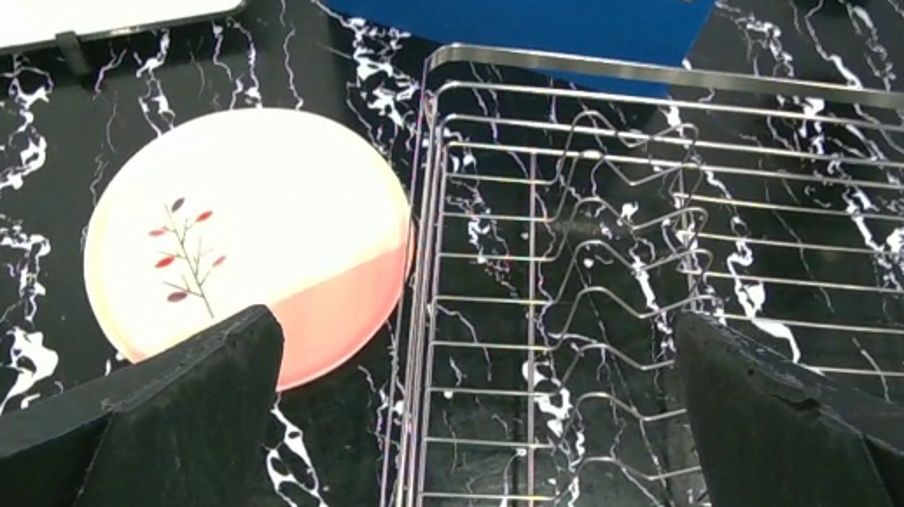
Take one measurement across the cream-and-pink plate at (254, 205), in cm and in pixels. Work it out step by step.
Real size ≈ 20.7 cm
Edge pixels: (94, 213), (406, 272)
Size in the image = sqrt((406 - 94)^2 + (272 - 213)^2) = 318 px
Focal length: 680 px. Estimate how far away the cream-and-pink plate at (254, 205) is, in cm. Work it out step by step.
Depth = focal length * real size / size in the image = 680 * 20.7 / 318 = 44.3 cm
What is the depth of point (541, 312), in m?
0.463
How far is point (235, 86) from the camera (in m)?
0.515
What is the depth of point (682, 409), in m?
0.445
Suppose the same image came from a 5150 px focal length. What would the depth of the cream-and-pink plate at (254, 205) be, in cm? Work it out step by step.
Depth = focal length * real size / size in the image = 5150 * 20.7 / 318 = 335.2 cm
